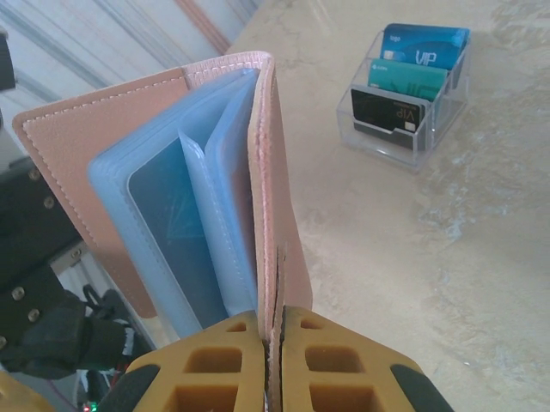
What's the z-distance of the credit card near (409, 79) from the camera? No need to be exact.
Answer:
34 centimeters.
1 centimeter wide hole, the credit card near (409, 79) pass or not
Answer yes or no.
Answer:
No.
